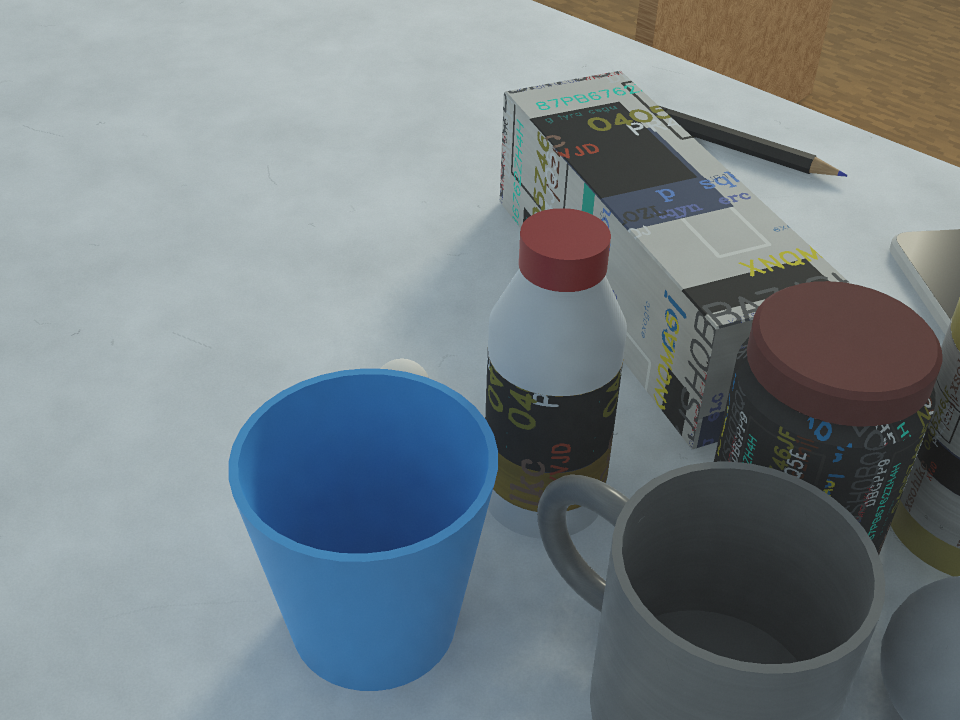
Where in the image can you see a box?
(662, 231)

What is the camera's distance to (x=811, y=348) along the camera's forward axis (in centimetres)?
38.0

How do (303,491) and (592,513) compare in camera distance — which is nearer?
(303,491)

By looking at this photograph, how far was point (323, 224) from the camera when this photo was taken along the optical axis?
1.986ft

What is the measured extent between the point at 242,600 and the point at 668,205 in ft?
0.80

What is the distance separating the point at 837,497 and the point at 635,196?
0.18 meters

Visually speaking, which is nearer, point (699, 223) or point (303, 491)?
point (303, 491)

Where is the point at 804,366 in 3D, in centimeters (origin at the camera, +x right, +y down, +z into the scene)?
(10.4, 0.2, 37.3)

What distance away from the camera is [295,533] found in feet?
1.33

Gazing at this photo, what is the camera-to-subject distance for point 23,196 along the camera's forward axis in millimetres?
619

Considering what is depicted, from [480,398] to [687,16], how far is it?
144.6 centimetres

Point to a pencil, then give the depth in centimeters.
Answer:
[753,145], 66.1 centimeters

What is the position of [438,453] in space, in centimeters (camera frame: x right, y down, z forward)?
(-1.4, 3.2, 39.9)

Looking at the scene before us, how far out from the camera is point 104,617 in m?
0.41

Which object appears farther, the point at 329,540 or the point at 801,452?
the point at 329,540

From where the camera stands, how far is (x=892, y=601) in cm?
42.8

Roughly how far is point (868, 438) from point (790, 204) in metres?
0.28

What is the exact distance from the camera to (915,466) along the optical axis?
433 mm

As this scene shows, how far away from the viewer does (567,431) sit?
1.345 ft
